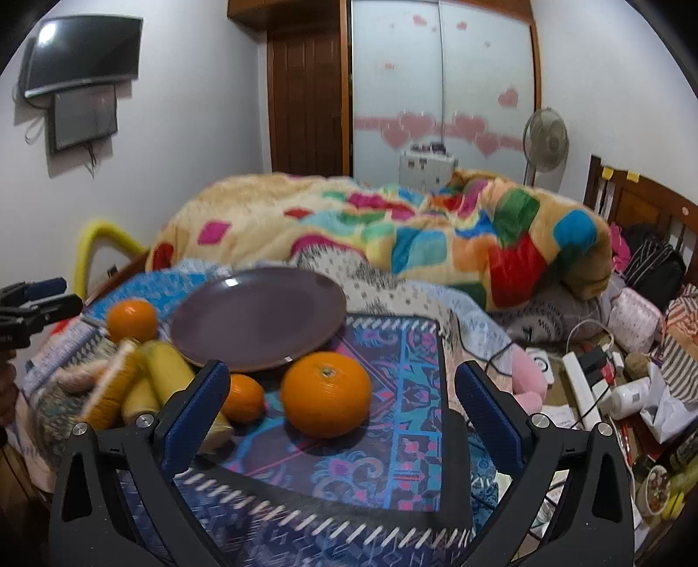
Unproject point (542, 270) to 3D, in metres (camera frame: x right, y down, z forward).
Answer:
(0.388, -0.036, 0.415)

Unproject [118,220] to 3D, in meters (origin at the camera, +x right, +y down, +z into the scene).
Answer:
(-1.186, -0.363, 1.038)

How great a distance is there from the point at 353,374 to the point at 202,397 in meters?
0.107

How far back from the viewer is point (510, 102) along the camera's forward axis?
4.471 ft

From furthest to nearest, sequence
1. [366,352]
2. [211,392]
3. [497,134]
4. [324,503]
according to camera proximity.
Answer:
1. [497,134]
2. [366,352]
3. [324,503]
4. [211,392]

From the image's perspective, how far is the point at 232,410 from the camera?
166 mm

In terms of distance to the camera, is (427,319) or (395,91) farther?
(395,91)

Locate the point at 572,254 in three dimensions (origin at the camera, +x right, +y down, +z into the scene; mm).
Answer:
(449, -66, 378)

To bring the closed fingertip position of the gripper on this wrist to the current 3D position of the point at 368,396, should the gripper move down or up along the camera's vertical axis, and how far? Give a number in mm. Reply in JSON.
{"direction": "down", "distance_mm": 35}

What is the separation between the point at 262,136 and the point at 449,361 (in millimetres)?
2951

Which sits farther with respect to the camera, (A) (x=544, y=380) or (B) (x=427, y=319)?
(A) (x=544, y=380)

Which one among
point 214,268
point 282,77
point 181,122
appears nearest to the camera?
point 214,268

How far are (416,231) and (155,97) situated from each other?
172.0 cm

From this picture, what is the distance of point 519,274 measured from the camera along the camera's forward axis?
1.479 feet

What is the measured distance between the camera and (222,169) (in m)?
1.953

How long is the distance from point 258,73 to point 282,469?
315.7 cm

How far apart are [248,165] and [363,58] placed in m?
1.481

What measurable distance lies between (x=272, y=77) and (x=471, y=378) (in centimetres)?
307.6

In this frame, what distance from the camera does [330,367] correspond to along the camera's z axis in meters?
0.172

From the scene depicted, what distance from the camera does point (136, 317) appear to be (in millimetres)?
226

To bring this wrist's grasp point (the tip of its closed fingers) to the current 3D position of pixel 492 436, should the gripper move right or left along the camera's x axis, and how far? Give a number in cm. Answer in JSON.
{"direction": "right", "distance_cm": 5.1}

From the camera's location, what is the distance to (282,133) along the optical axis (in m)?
2.423

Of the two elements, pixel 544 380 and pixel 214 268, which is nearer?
pixel 544 380

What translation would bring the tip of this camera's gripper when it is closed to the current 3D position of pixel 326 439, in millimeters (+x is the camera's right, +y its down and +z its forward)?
(-12, 70, 41)

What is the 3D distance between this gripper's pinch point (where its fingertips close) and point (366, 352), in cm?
12.1

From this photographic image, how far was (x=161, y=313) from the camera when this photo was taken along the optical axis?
0.998ft

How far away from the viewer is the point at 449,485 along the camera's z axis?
131 mm
